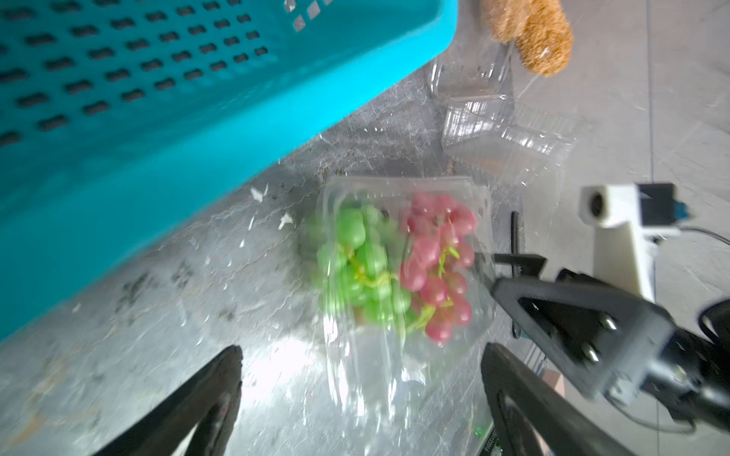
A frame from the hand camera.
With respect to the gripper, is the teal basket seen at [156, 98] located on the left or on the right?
left
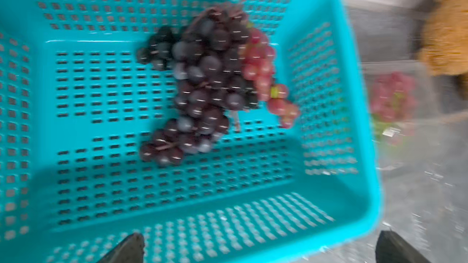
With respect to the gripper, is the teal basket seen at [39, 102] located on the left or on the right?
left
